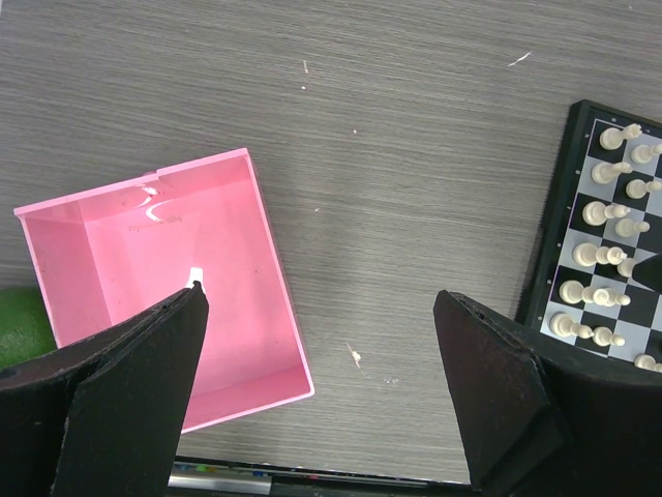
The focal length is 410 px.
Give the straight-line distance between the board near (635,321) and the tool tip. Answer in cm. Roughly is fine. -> 33 cm
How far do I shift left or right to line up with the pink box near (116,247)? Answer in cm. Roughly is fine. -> 17 cm left
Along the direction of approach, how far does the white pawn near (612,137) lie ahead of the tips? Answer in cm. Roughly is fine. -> 20 cm
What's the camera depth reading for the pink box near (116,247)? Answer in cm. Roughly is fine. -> 32 cm
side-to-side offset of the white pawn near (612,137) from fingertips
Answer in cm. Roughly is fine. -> 24 cm right
